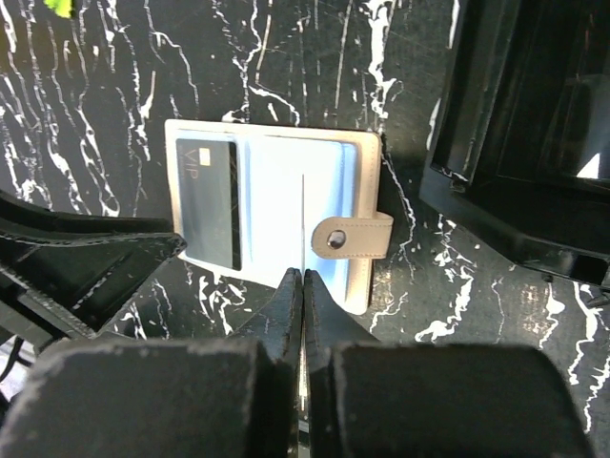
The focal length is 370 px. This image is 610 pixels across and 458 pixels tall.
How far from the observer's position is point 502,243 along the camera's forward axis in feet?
0.351

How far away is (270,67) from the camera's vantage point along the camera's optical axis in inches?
8.29

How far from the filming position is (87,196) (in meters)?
0.339

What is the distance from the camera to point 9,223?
194 millimetres

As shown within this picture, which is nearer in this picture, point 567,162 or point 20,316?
point 567,162

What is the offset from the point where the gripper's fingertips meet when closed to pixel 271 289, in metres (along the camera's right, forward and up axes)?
(-0.024, 0.108, -0.019)

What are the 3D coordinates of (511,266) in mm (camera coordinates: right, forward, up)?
(96, 176, -16)

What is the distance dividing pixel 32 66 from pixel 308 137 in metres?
0.286

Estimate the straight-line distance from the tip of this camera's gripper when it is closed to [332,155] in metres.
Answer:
0.080

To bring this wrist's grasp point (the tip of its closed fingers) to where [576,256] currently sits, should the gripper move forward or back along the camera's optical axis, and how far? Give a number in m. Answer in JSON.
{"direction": "back", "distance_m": 0.054}

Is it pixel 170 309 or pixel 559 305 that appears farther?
pixel 170 309

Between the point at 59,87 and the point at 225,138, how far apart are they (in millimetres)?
192

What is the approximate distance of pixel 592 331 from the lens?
167mm

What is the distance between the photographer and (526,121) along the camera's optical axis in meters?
0.155

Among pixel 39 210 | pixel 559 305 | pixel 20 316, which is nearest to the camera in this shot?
pixel 559 305

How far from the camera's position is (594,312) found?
16.4cm

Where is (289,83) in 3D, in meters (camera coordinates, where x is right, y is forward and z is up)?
(-0.011, 0.208, 0.083)

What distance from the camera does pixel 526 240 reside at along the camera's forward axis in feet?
0.331

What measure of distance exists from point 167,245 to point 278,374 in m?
0.229

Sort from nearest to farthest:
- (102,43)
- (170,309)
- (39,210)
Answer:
(39,210) < (102,43) < (170,309)

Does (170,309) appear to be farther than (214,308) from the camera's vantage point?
Yes

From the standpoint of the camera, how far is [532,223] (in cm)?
11.0

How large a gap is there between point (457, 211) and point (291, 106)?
12.0cm

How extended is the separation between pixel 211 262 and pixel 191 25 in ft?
0.507

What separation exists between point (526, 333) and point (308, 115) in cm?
15.9

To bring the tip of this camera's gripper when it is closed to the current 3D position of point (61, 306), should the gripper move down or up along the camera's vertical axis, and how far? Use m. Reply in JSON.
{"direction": "down", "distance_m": 0.023}

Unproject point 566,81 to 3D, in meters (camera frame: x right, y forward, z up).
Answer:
(0.101, 0.145, 0.059)
